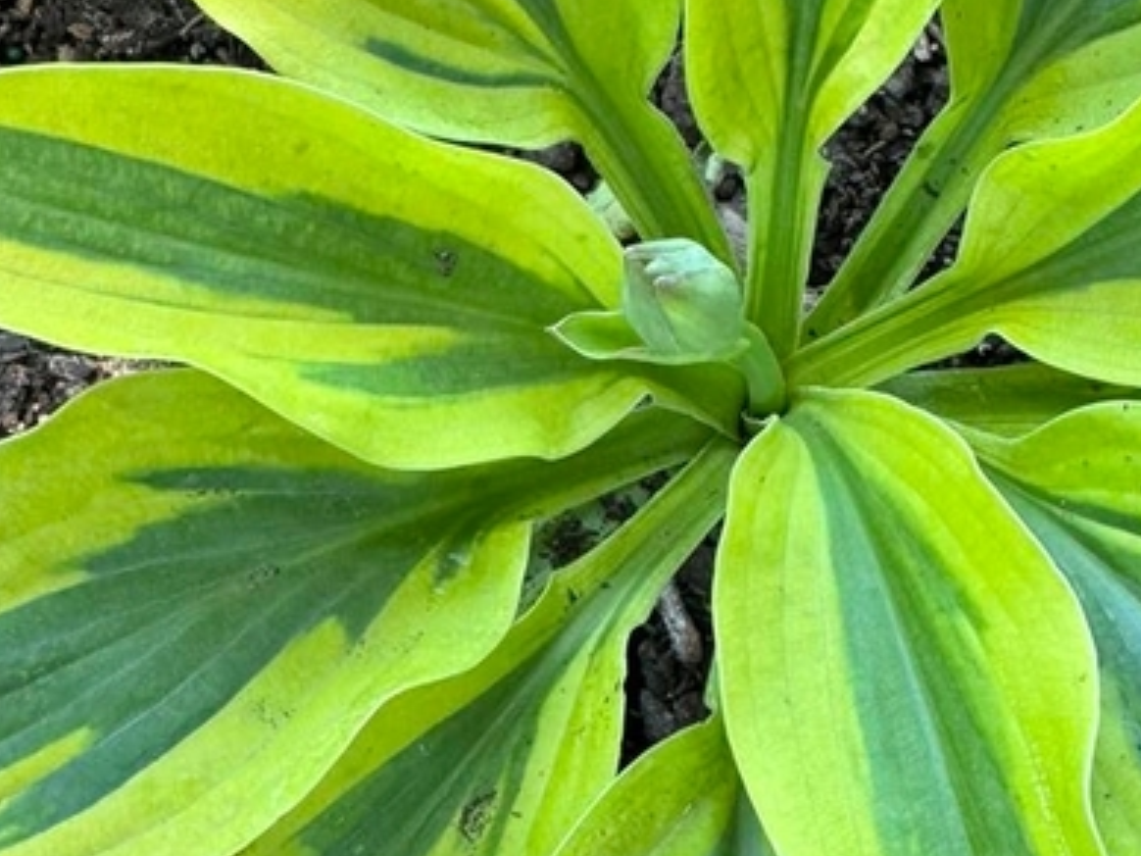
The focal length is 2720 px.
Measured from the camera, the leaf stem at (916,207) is 33.2 centimetres away.
